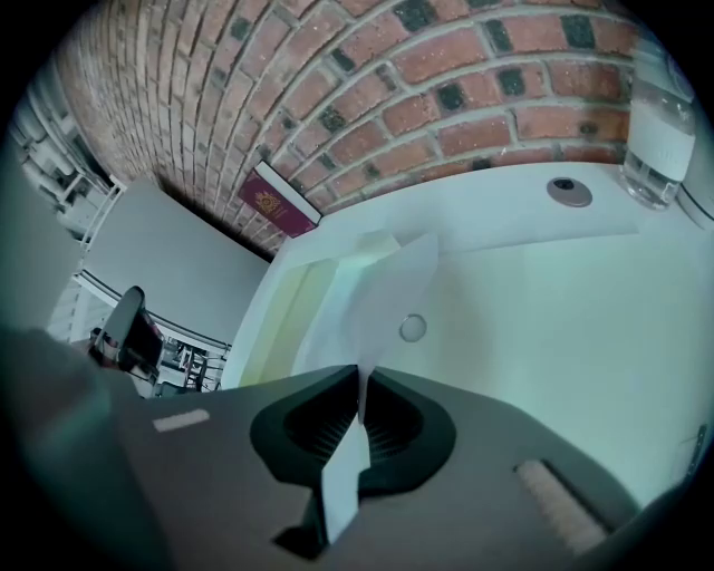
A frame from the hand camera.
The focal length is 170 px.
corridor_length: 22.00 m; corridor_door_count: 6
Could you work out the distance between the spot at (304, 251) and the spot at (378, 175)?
about 10.3 inches
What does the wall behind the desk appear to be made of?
Brick and mortar
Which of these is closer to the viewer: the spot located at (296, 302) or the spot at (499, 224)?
the spot at (499, 224)
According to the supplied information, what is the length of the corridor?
22.00 m
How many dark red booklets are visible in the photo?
There is one dark red booklet.
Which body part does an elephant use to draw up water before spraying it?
Its trunk
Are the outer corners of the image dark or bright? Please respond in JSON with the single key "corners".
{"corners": "dark"}
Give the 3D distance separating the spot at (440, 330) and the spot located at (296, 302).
about 10.9 inches
